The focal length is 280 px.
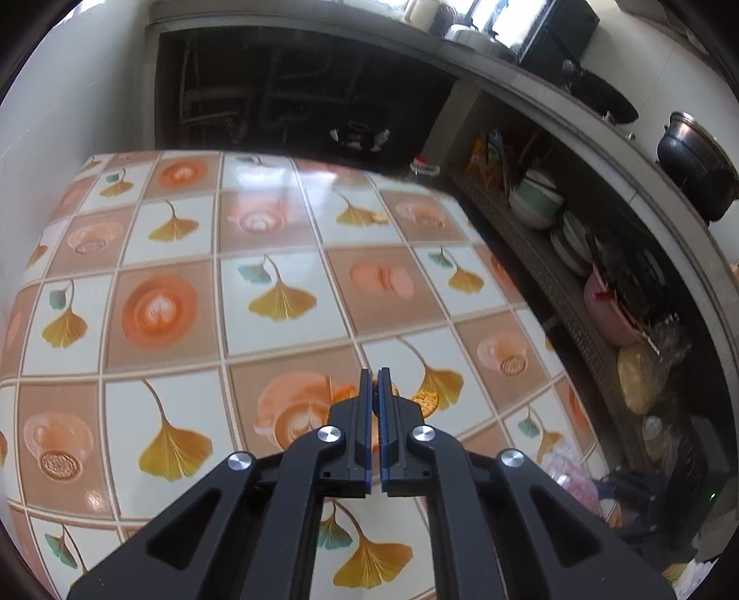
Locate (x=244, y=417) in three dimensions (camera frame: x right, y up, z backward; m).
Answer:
(-0.077, -0.065, -0.156)

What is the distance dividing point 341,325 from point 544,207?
77.4 cm

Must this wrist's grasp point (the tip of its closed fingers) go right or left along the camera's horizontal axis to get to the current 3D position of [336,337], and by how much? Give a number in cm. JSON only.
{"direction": "left", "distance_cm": 2.4}

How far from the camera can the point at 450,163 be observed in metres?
0.859

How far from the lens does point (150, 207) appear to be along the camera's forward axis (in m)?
0.218

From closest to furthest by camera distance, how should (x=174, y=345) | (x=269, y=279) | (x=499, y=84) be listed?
(x=174, y=345) < (x=269, y=279) < (x=499, y=84)

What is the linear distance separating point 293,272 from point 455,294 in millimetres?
160

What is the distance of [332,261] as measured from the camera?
9.94 inches

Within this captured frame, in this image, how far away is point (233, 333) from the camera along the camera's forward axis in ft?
0.604

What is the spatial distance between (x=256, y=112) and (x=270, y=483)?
51.96 inches

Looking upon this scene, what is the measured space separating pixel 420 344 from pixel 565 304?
60.8cm

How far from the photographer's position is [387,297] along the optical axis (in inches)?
9.80

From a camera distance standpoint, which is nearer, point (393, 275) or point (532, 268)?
point (393, 275)

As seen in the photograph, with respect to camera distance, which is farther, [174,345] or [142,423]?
[174,345]

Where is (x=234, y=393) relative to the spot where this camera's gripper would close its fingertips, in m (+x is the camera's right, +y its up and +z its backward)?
(-0.085, -0.018, -0.031)

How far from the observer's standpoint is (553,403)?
240 millimetres

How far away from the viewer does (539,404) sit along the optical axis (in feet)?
0.769

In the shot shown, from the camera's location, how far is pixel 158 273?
185 millimetres

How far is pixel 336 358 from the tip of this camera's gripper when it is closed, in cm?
7.4

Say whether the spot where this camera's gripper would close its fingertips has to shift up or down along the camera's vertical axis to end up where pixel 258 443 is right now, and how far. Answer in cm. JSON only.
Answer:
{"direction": "down", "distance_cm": 4.5}

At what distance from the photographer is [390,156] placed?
999 mm

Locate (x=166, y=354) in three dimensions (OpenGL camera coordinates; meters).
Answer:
(-0.137, -0.029, -0.157)

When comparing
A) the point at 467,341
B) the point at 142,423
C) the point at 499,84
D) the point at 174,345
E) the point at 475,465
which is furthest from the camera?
the point at 499,84

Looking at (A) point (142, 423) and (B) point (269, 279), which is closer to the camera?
(A) point (142, 423)

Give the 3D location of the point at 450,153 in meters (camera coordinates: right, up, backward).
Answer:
(0.272, 0.533, -0.821)

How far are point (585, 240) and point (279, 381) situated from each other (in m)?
0.850

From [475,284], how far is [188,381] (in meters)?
0.288
